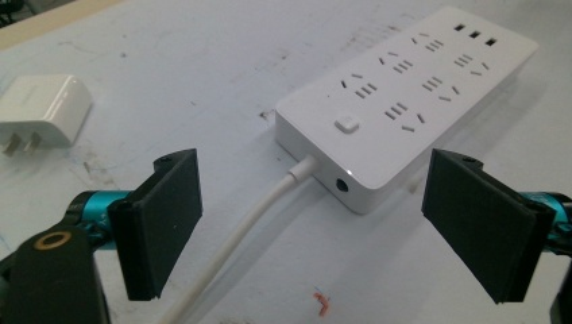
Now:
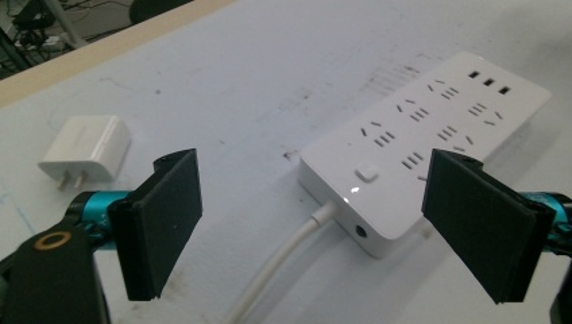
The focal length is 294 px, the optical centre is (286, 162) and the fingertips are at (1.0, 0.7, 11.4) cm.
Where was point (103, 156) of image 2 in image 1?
[58, 117]
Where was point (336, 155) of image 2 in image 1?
[314, 108]
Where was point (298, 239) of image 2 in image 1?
[274, 196]
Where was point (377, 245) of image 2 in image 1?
[359, 200]
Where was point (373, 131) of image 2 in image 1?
[353, 83]
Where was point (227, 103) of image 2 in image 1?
[199, 65]
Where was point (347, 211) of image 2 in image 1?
[327, 165]
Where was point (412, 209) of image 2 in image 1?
[396, 160]
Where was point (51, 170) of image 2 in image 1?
out of view
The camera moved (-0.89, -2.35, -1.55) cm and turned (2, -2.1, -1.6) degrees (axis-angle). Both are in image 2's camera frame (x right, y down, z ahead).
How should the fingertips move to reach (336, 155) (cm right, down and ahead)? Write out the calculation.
Same point in image 1: (314, 108)
Lens distortion: small
Without the rotation = (314, 108) rotated by (-2, 2.1, 1.6) degrees = (326, 119)
Parallax in y = 119 − 155 = -36 px
Pixels from centre = 119 − 162 = -43 px
Depth = (focal length × move down − pixels from centre × move ahead) / parallax = (294 × (-2.35) − (-43) × (-1.55)) / (-36) = (-690.9 − 66.65) / (-36) = -757.55 / (-36) = 21.0 cm
Right of the camera = (x − centre x) × depth / focal length = (336 − 286) × 21.0 / 294 = 3.6 cm
Down from the camera = (y − centre y) × depth / focal length = (155 − 162) × 21.0 / 294 = -0.5 cm
Offset = (right, down, depth) − fingertips = (3.6, -0.5, 21.0) − (1.0, 0.7, 11.4) = (2.6, -1.2, 9.6) cm
Between the fingers? no
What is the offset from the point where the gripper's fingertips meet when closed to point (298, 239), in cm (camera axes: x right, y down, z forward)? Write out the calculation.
Same point in image 1: (274, 196)
Lens distortion: small
Without the rotation = (274, 196) rotated by (-2, 2.1, 1.6) degrees = (284, 206)
Parallax in y = 206 − 239 = -33 px
Pixels from centre = 206 − 162 = 44 px
Depth = (focal length × move down − pixels from centre × move ahead) / parallax = (294 × (-2.35) − 44 × (-1.55)) / (-33) = (-690.9 − (-68.2)) / (-33) = -622.7 / (-33) = 18.9 cm
Right of the camera = (x − centre x) × depth / focal length = (298 − 286) × 18.9 / 294 = 0.8 cm
Down from the camera = (y − centre y) × depth / focal length = (239 − 162) × 18.9 / 294 = 5.0 cm
Offset = (right, down, depth) − fingertips = (0.8, 5.0, 18.9) − (1.0, 0.7, 11.4) = (-0.2, 4.3, 7.5) cm
Between the fingers? no
